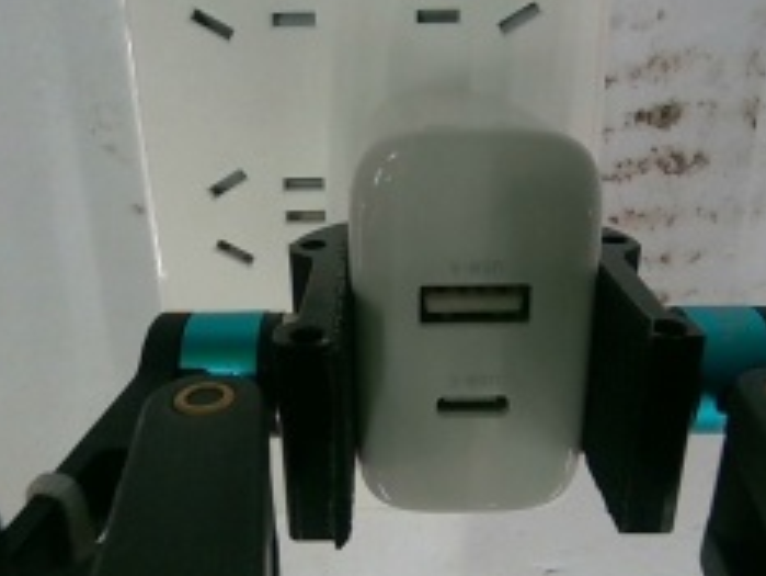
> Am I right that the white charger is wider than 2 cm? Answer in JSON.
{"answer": true}
